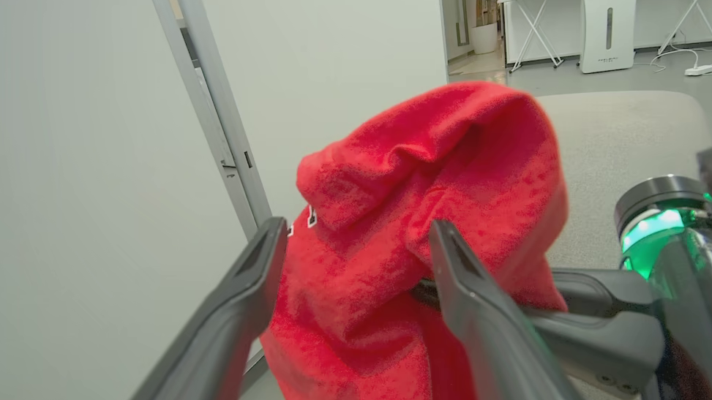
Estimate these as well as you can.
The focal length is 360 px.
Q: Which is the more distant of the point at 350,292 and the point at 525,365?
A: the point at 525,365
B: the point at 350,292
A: B
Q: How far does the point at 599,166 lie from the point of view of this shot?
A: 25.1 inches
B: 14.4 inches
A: A
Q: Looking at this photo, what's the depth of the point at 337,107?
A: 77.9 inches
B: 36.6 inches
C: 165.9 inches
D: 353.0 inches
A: B
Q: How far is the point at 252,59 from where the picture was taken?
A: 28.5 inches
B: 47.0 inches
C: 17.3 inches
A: A
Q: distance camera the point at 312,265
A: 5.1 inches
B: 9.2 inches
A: A
